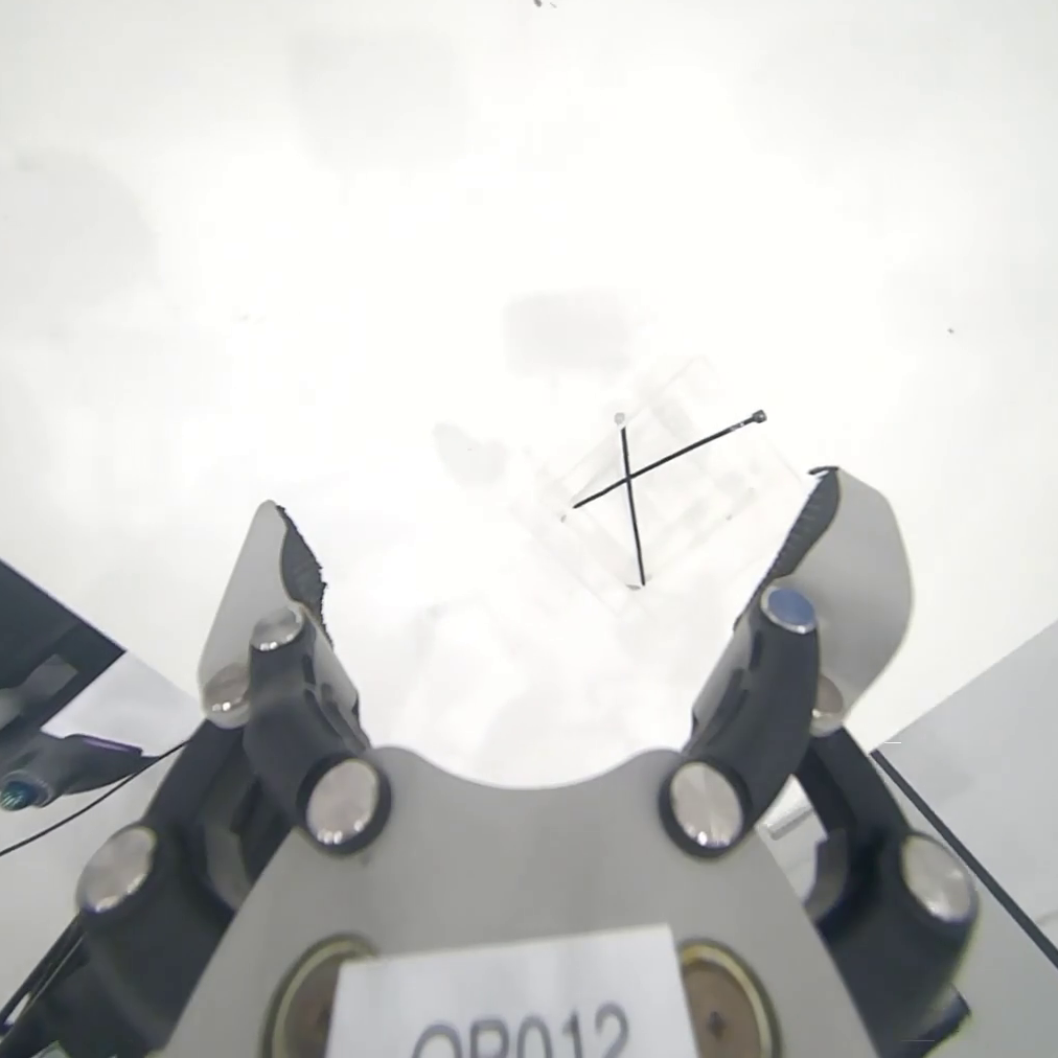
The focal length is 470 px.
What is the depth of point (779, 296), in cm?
22.1
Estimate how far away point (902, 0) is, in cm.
18.9
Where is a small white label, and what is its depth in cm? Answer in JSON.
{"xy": [604, 994], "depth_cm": 4.8}
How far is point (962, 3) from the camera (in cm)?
19.0
